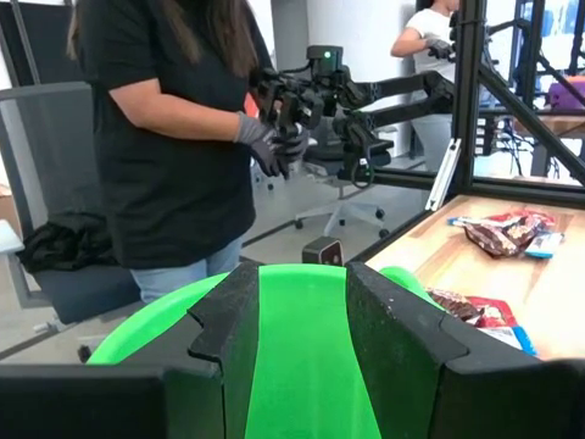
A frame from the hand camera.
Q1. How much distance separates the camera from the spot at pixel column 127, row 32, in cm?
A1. 61.2

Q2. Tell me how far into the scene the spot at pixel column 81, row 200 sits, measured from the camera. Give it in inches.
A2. 45.6

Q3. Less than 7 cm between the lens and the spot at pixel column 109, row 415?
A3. yes

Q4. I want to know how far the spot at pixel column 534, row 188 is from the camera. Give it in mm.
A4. 748

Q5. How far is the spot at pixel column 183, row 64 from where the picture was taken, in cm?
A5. 67.4

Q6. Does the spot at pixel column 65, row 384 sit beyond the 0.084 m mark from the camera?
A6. no

